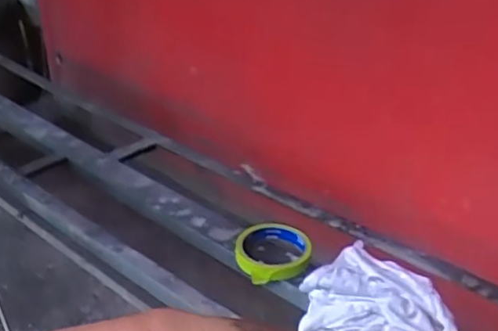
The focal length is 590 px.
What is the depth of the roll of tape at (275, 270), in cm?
71.9
